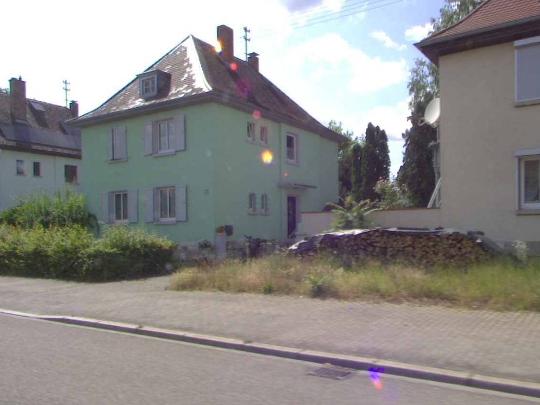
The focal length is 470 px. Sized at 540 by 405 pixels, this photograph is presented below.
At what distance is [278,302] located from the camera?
32.6 ft

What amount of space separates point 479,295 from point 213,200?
13399 millimetres

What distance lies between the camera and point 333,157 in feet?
95.0

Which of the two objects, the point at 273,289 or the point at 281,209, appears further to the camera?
the point at 281,209

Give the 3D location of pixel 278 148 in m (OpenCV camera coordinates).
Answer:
(0.49, -2.58, 24.11)

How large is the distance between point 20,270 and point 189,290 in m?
8.63

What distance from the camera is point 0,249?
1860 cm

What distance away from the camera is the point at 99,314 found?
30.3ft

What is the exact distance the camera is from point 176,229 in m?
21.6

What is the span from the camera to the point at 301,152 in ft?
84.2

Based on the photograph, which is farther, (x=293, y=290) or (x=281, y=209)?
(x=281, y=209)

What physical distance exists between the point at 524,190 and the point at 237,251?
1216 cm

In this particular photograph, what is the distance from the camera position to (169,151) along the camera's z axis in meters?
22.1

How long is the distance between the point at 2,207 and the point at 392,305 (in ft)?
98.4

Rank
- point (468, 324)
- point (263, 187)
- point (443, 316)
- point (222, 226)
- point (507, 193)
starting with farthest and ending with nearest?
point (263, 187)
point (222, 226)
point (507, 193)
point (443, 316)
point (468, 324)

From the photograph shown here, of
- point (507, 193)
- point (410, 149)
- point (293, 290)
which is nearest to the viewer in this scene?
point (293, 290)

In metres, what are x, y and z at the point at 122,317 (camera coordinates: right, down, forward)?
(-2.70, 2.05, 8.90)

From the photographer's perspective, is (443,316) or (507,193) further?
(507,193)

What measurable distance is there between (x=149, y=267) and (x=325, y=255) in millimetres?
6807

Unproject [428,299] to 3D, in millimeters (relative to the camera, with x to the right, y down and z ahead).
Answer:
(3214, 1872, 9189)

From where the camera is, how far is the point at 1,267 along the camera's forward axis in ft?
60.4

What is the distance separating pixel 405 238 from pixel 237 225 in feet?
34.1

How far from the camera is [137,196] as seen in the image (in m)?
23.1
